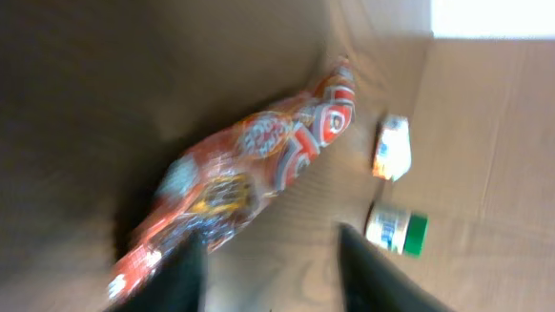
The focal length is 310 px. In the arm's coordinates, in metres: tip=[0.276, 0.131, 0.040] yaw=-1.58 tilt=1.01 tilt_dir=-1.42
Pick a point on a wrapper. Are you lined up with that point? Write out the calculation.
Wrapper: pixel (241, 173)
Going straight down, the gripper lands at: (191, 221)
Error right in the image ~ 0.026 m
Error up in the image ~ 0.011 m
Image right, in the arm's axes = (cos(yaw), sin(yaw)) = (cos(-1.58), sin(-1.58)) = (-0.009, -1.000)
Image up, in the arm's axes = (-sin(yaw), cos(yaw)) = (1.000, -0.009)
Move = error right * image right + error up * image up = 0.026 * (-0.009, -1.000) + 0.011 * (1.000, -0.009) = (0.011, -0.026) m
Target = tip + move = (0.276, 0.131) + (0.011, -0.026) = (0.287, 0.105) m
Distance to move = sqrt(0.011**2 + (-0.026)**2) = 0.028 m
Lined up (within 0.02 m)? 0.028 >= 0.02, so no
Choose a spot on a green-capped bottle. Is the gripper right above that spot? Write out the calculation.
Green-capped bottle: pixel (395, 228)
Going straight down, the gripper lands at: (191, 221)
Error right in the image ~ 0.388 m
Error up in the image ~ -0.206 m
Image right, in the arm's axes = (cos(yaw), sin(yaw)) = (cos(-1.58), sin(-1.58)) = (-0.009, -1.000)
Image up, in the arm's axes = (-sin(yaw), cos(yaw)) = (1.000, -0.009)
Move = error right * image right + error up * image up = 0.388 * (-0.009, -1.000) + (-0.206) * (1.000, -0.009) = (-0.209, -0.386) m
Target = tip + move = (0.276, 0.131) + (-0.209, -0.386) = (0.067, -0.255) m
Distance to move = sqrt((-0.209)**2 + (-0.386)**2) = 0.439 m
Lined up (within 0.02 m)? 0.439 >= 0.02, so no
